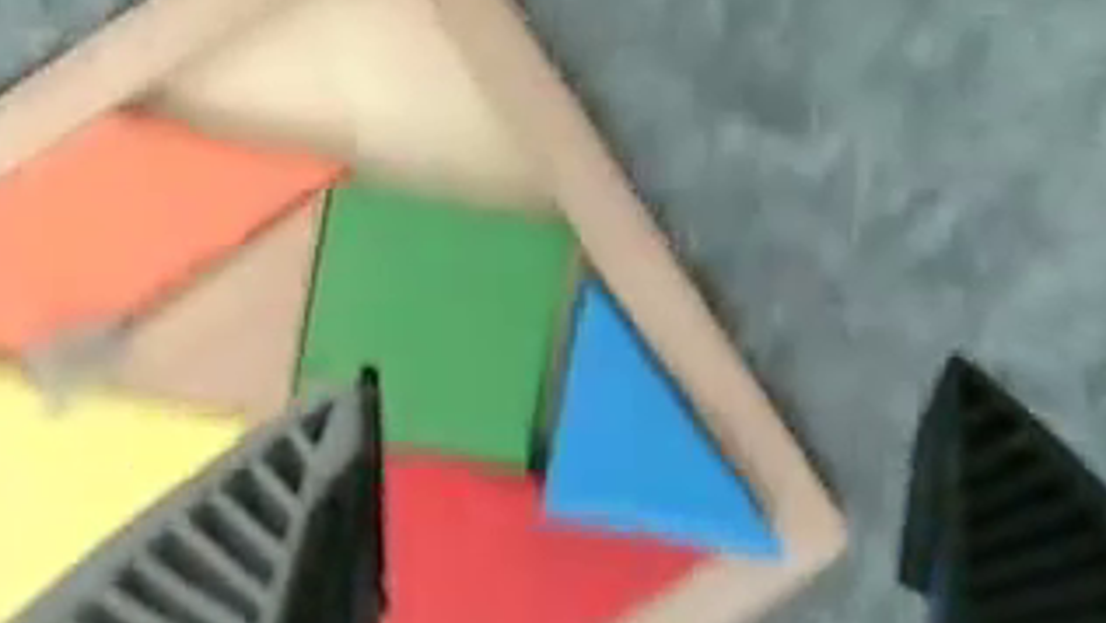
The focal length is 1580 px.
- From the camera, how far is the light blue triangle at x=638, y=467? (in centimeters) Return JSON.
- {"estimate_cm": 22.5}
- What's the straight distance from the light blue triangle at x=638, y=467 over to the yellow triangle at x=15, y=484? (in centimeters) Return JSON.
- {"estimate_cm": 8.9}
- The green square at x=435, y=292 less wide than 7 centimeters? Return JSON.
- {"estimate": true}
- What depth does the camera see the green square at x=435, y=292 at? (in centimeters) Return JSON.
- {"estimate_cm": 22.4}
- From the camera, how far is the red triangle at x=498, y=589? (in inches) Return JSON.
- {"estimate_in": 8.9}
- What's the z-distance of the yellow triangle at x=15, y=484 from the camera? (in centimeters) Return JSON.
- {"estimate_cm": 22.5}
